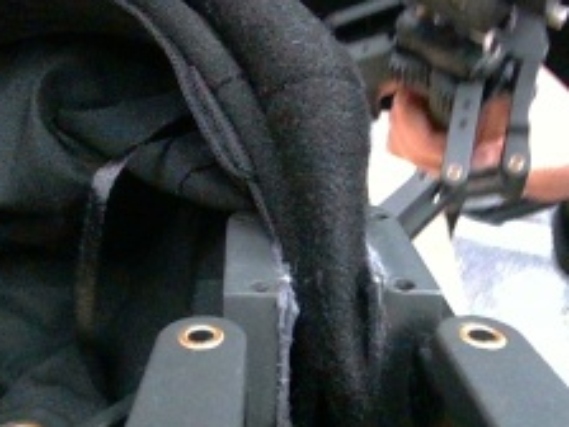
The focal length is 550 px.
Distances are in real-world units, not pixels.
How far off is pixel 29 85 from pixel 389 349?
124 millimetres

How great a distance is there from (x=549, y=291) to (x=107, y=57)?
1.404 m

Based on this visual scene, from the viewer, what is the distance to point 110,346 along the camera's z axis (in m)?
0.175

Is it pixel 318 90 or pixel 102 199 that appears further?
pixel 102 199

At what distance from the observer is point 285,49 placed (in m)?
0.090

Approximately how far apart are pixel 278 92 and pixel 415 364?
0.153 feet

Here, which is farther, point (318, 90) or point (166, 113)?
point (166, 113)

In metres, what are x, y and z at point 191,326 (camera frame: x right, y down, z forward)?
(-0.012, 0.015, 0.073)

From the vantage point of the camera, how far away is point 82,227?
0.165 m

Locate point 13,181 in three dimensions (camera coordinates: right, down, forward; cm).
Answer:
(-7.8, -0.9, 15.4)

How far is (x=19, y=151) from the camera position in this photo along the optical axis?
0.500 ft

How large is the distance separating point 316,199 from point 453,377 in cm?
3.3

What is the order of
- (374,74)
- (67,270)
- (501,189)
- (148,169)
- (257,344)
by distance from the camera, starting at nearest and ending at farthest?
(257,344) < (148,169) < (67,270) < (501,189) < (374,74)

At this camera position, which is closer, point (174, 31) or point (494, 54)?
point (174, 31)

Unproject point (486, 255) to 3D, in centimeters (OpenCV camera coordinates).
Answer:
(49.5, 10.3, 137.8)

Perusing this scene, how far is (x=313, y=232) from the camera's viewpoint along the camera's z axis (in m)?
0.086

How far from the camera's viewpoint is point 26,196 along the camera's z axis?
0.513 feet

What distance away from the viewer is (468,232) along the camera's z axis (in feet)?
4.662

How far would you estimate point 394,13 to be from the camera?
0.262 meters

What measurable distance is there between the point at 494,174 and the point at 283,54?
155mm

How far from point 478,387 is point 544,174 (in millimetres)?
273

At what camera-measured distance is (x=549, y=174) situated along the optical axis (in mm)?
306

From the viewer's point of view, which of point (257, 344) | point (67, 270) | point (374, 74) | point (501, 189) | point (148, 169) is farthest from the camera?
point (374, 74)
